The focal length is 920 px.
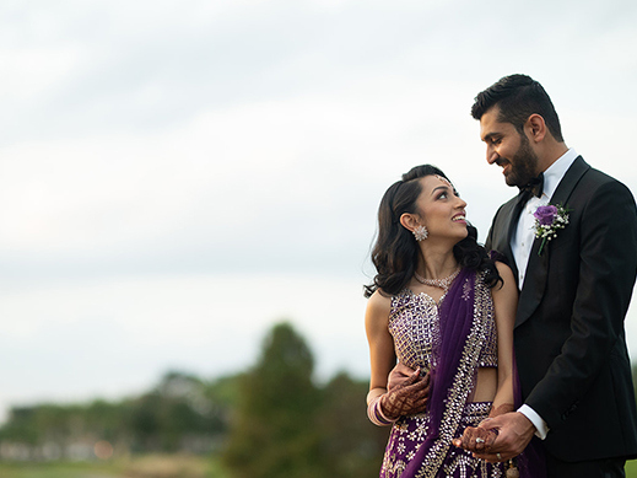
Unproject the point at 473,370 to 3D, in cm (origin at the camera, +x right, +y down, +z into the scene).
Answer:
(71, 60, 424)

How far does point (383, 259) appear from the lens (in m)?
4.53

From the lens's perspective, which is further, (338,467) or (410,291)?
(338,467)

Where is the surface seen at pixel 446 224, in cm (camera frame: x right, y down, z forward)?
(60, -7, 434)

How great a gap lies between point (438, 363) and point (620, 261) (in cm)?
92

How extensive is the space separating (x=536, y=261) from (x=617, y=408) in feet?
2.38

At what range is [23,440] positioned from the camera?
59518mm

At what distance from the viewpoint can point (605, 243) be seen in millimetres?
3895

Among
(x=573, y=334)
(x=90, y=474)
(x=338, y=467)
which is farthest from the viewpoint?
(x=90, y=474)

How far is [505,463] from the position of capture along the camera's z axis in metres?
4.15

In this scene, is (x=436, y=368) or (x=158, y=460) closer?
(x=436, y=368)

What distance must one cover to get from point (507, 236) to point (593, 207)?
1.95 feet

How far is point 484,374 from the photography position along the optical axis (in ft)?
14.0

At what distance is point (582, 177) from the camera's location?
419cm

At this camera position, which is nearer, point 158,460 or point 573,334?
point 573,334

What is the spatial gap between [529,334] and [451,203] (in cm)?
71

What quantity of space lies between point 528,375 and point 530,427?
1.13 ft

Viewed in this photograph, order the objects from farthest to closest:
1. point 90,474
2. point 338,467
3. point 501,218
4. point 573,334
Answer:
point 90,474 → point 338,467 → point 501,218 → point 573,334

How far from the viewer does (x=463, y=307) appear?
14.0 ft

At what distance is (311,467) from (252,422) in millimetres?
3363

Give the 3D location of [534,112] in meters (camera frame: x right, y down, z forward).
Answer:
(0.98, -0.57, 4.24)

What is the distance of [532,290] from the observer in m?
4.17

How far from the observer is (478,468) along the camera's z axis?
4191 millimetres
